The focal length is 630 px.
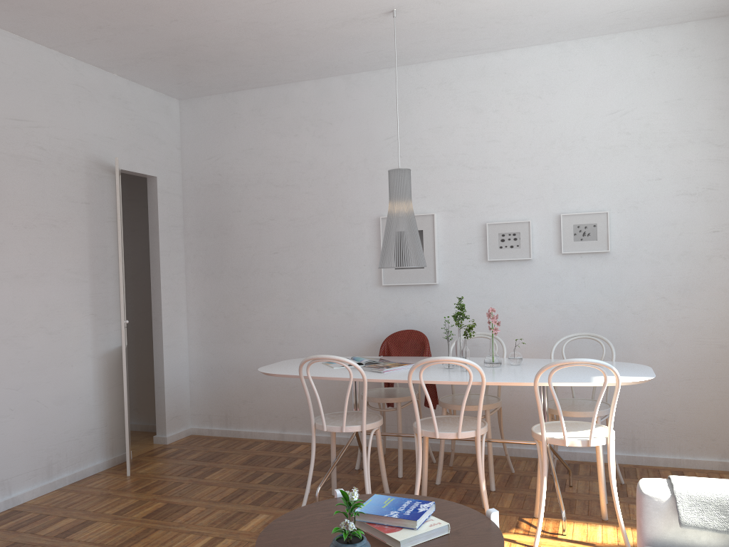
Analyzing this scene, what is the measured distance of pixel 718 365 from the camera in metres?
4.08

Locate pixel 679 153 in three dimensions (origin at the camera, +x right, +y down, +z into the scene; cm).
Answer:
(206, -86, 413)

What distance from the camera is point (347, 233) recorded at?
4962 mm

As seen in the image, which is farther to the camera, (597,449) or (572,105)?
(572,105)

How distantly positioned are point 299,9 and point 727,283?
3.17 m

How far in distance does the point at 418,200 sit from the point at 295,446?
2152 mm

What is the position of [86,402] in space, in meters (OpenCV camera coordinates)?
(-1.94, 0.83, 4.41)

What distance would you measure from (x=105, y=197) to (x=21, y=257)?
34.2 inches

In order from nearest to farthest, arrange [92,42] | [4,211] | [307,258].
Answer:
[4,211] < [92,42] < [307,258]

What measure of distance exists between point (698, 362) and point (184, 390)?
13.1 ft

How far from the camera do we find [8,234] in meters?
3.86

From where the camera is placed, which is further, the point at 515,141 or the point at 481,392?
the point at 515,141

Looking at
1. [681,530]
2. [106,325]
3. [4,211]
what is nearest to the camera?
[681,530]

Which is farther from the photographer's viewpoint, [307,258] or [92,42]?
[307,258]

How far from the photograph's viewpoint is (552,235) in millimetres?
4424

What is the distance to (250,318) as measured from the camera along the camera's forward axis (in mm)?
5285

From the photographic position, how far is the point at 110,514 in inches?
144

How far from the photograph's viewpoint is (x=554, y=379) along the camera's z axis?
319 cm

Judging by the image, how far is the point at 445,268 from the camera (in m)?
4.69

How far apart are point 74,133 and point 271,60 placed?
1467mm

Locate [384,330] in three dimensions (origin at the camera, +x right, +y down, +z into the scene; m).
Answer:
(0.15, 0.36, 4.88)

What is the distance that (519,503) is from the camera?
3620 mm

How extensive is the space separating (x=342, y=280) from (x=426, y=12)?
2.07 m
